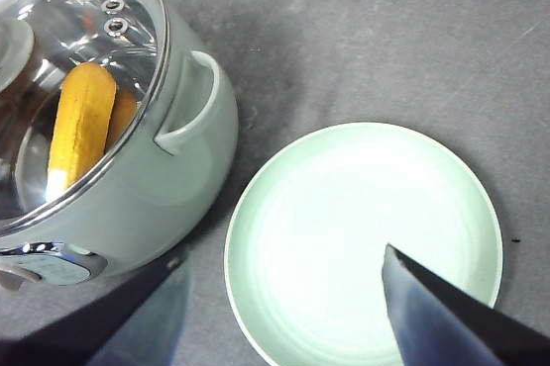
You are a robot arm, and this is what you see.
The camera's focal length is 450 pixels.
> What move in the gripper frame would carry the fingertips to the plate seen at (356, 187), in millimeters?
56 right; 72 down; 218 forward
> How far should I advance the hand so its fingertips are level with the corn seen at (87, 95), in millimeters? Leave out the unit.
270
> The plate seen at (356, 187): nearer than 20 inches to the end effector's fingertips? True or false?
True.
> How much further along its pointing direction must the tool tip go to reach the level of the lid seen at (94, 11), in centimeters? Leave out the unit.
27.7
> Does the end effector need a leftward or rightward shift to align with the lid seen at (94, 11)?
left
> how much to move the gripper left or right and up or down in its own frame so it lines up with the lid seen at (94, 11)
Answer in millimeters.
159 left; 61 up
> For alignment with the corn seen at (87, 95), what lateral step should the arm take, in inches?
6.8 left
